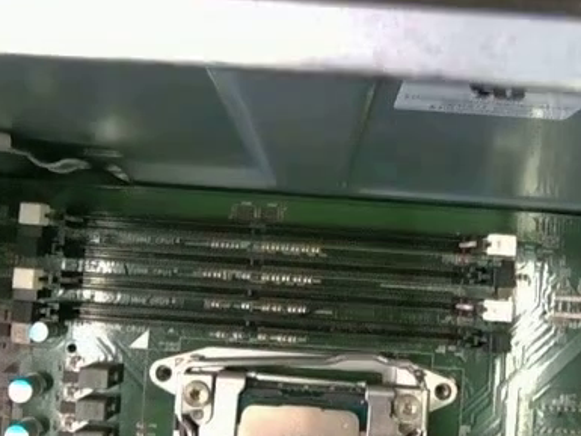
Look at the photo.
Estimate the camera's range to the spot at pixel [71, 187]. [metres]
0.210
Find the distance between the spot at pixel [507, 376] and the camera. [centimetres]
19.8
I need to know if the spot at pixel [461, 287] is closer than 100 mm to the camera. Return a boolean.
False
